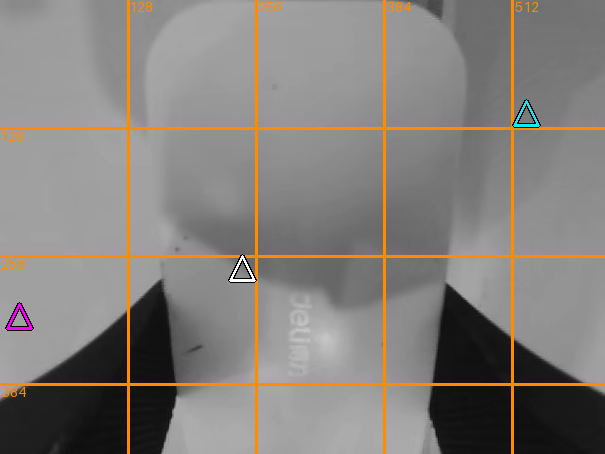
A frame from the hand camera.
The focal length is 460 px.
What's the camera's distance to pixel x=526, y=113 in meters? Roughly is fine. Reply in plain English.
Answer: Relative to the camera, pixel x=526, y=113 sits at a depth of 0.16 m.
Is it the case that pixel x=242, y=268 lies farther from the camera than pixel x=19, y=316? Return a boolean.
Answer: False
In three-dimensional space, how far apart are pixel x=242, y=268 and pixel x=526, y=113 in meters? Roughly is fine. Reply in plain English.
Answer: The segment joining pixel x=242, y=268 and pixel x=526, y=113 has a length of 0.11 m.
